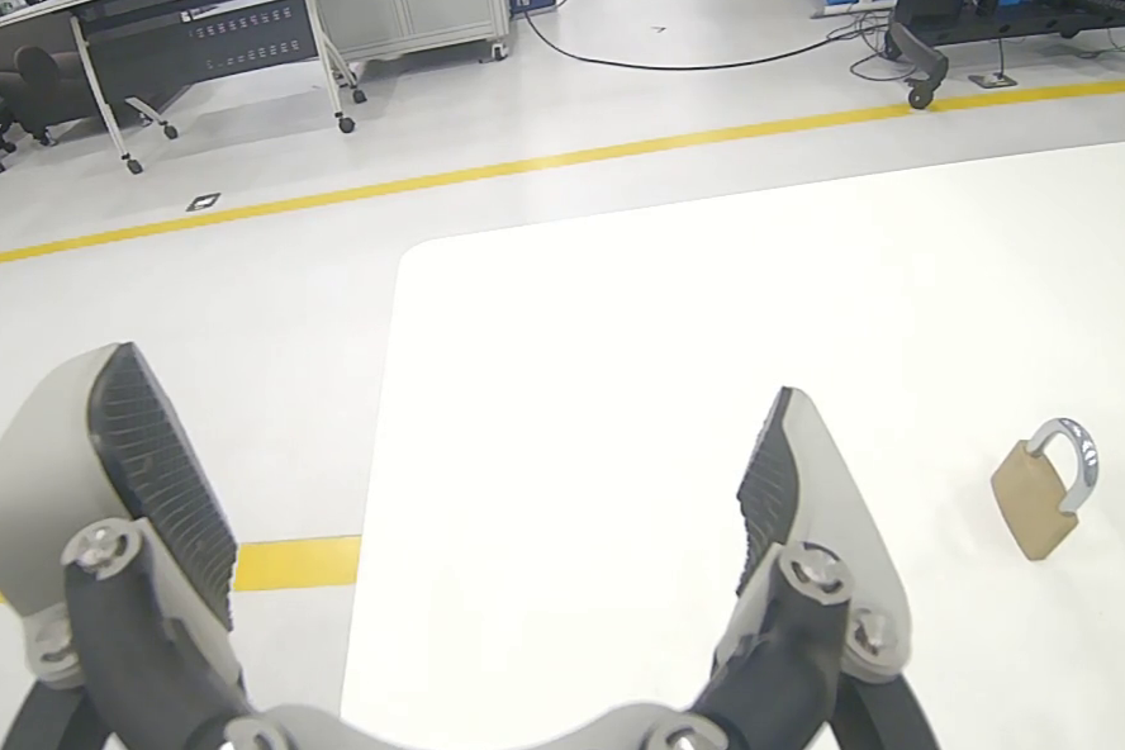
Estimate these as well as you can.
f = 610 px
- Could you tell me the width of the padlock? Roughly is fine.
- It measures about 4cm.
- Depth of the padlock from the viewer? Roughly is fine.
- Close to 26cm.
